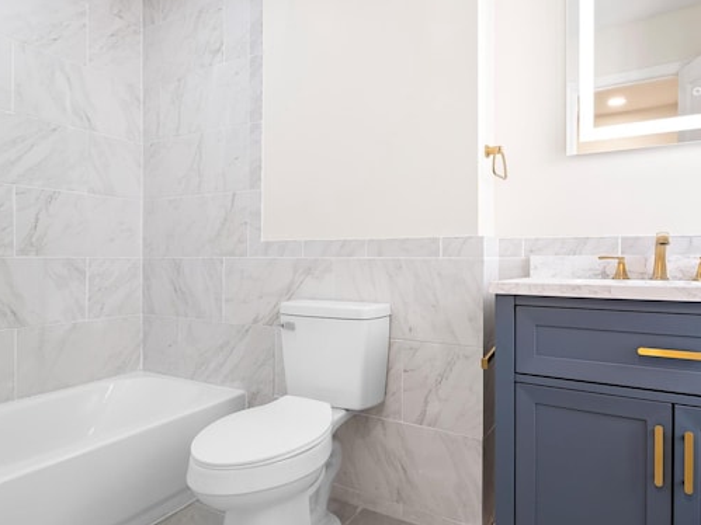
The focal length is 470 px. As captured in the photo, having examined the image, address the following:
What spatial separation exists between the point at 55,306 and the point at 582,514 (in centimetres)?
221

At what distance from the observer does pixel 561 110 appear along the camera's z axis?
67.0 inches

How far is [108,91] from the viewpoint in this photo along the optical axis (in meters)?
2.36

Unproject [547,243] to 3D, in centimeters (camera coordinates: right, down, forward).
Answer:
(73, -7, 173)

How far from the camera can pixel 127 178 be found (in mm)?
2474

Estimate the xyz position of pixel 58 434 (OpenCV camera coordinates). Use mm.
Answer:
(-1257, 736, 2114)

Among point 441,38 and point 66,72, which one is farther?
point 66,72

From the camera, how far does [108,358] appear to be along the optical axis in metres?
2.43

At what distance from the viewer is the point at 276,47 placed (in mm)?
2068

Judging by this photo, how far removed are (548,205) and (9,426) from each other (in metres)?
2.28

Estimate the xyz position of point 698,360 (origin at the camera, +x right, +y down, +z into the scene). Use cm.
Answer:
(78, 22, 104)

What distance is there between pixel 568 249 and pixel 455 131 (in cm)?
59

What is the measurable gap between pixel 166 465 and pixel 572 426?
4.75 ft

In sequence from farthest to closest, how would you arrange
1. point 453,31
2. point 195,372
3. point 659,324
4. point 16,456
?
point 195,372, point 16,456, point 453,31, point 659,324

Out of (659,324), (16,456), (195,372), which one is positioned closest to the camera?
(659,324)

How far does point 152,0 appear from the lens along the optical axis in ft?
8.07

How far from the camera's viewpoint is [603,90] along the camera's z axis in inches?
63.8

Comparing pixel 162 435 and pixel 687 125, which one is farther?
pixel 162 435

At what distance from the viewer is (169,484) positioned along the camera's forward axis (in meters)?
1.85

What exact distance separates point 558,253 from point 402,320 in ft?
2.05

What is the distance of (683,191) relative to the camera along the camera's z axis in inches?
59.1

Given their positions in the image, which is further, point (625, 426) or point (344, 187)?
point (344, 187)

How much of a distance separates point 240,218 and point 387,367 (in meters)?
0.97
